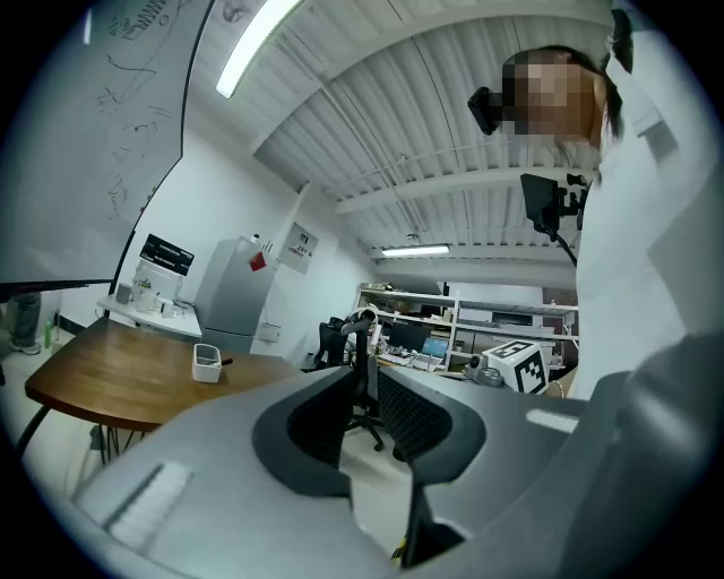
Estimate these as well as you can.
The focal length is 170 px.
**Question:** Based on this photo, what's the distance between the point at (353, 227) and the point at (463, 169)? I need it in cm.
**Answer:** Roughly 237.6 cm

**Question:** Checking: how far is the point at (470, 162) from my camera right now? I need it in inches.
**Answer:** Roughly 57.1 in

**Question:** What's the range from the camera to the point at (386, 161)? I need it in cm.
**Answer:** Roughly 175.4 cm

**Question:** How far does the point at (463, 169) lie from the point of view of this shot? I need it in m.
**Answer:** Roughly 1.546 m

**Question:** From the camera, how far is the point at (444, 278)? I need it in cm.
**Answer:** Roughly 348.9 cm

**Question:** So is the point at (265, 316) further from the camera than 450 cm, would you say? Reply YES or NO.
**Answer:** NO

